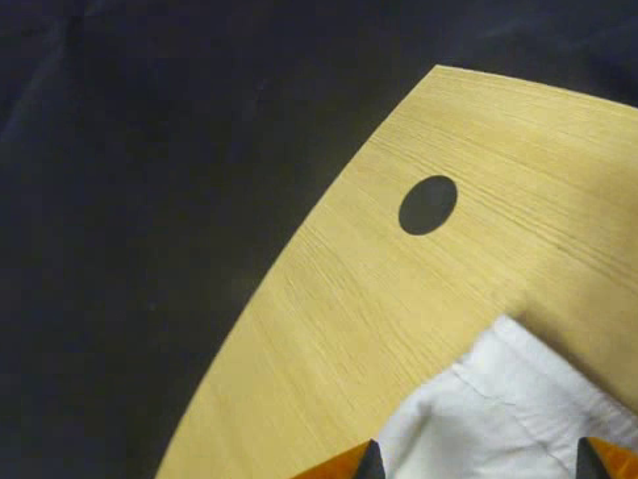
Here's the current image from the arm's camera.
depth of the surface at (278, 400)
(A) 16.1 centimeters
(B) 11.2 centimeters
(C) 23.3 centimeters
(D) 33.6 centimeters
D
depth of the surface at (587, 66)
(A) 37.6 centimeters
(B) 64.1 centimeters
A
depth of the surface at (401, 113)
(A) 107.5 centimeters
(B) 40.6 centimeters
(C) 25.0 centimeters
(D) 66.1 centimeters
B
depth of the surface at (195, 253)
(A) 37.4 centimeters
(B) 119.1 centimeters
(C) 66.7 centimeters
(D) 212.5 centimeters
A
